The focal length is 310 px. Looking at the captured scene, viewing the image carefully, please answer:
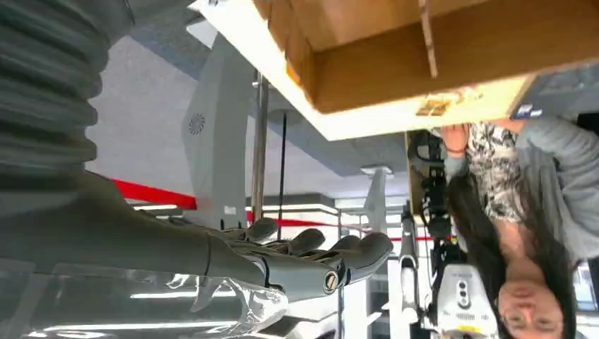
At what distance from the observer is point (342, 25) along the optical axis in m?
0.246

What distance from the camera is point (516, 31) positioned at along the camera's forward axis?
0.198m

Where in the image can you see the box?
(424, 63)

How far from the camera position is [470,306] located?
160.7 cm

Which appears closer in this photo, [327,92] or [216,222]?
[327,92]

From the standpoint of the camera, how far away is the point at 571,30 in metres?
0.185

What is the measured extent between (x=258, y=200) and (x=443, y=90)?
1384mm

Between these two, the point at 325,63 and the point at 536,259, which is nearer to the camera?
the point at 325,63

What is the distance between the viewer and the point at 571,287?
0.745 metres

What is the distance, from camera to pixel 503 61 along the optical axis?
7.75 inches

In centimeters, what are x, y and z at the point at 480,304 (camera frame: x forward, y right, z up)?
(158.7, 94.6, -69.4)

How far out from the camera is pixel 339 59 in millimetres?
259

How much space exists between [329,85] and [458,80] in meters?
0.098

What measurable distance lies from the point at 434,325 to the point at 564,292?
1119 millimetres

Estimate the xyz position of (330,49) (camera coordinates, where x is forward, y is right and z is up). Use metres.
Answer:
(0.266, 0.026, 0.107)

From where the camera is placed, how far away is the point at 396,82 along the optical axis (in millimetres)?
230

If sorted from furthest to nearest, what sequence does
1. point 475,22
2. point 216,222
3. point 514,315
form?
point 216,222 > point 514,315 > point 475,22

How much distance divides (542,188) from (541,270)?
0.217 metres
